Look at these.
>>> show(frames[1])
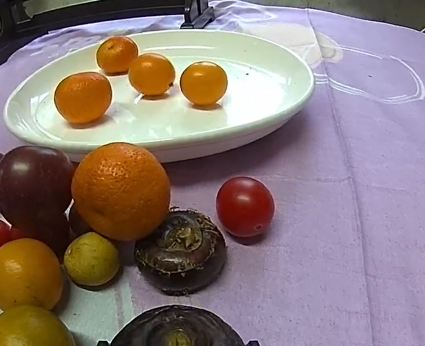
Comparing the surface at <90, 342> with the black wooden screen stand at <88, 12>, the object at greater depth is the black wooden screen stand at <88, 12>.
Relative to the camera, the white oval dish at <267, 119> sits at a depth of 20.0 cm.
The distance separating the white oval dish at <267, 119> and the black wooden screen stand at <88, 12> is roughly 45.4 cm.
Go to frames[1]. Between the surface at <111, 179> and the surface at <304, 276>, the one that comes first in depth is the surface at <111, 179>.
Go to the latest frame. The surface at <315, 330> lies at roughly 13.1 cm from the camera.
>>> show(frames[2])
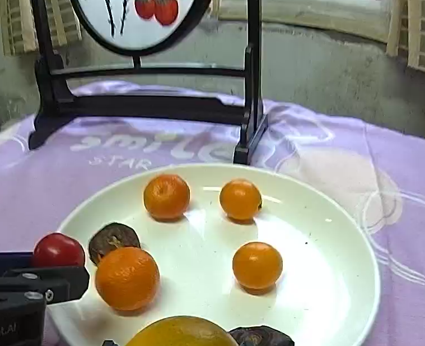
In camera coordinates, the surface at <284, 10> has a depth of 95.5 cm.
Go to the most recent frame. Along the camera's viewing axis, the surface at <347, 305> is 22.0 cm out.
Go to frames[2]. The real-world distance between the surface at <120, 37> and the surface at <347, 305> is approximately 45.9 cm.
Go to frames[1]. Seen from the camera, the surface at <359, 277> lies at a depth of 15.2 cm.
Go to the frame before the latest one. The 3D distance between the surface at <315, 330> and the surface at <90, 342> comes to 9.8 cm.
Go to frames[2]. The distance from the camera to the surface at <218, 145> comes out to 47.1 cm.
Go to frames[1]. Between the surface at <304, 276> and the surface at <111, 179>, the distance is 9.8 cm.
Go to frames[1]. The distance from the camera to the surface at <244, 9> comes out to 55.1 cm.
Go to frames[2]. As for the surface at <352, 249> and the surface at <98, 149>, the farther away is the surface at <98, 149>.
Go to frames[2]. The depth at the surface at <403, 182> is 38.6 cm.
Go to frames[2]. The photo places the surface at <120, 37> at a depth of 48.1 cm.
